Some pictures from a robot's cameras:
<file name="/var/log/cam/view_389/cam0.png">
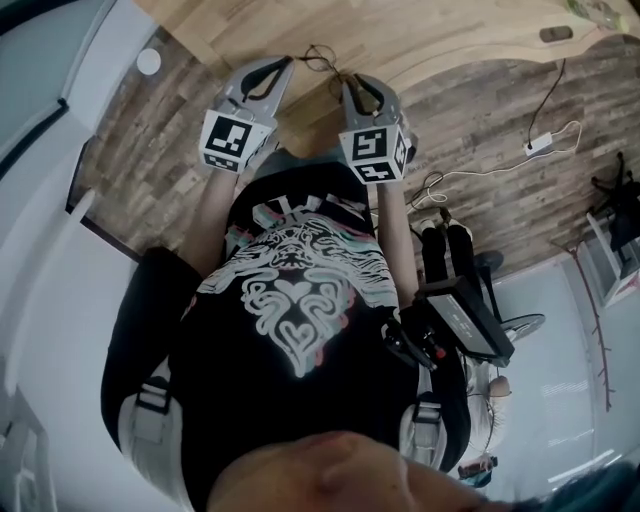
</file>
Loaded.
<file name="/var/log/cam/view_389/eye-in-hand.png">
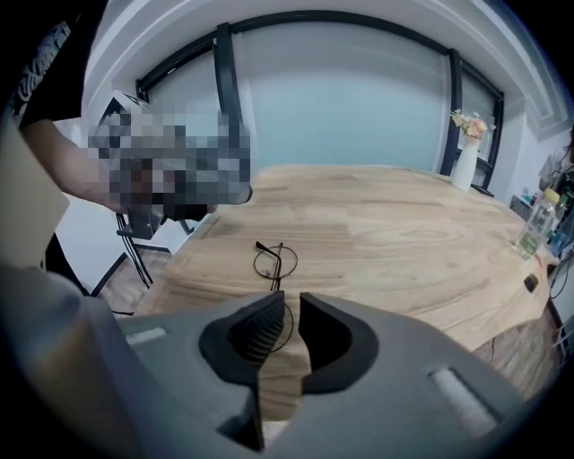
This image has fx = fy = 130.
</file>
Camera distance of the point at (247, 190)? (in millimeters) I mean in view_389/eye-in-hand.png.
It's about 147 millimetres away.

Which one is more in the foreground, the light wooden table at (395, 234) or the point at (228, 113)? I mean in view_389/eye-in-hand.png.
The light wooden table at (395, 234), I think.

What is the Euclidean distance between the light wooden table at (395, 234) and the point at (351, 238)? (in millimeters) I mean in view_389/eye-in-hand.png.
My estimate is 81 millimetres.

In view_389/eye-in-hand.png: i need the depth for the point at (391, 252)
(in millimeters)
The camera is 163 millimetres from the point at (391, 252).

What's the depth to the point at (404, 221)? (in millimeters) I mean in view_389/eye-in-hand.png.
212 millimetres or so.

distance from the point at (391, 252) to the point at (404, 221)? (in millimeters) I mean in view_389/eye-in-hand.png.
My estimate is 102 millimetres.

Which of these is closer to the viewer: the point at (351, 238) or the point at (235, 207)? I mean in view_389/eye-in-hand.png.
Going with the point at (351, 238).

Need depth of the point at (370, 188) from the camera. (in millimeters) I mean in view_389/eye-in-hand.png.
Depth: 343 millimetres.

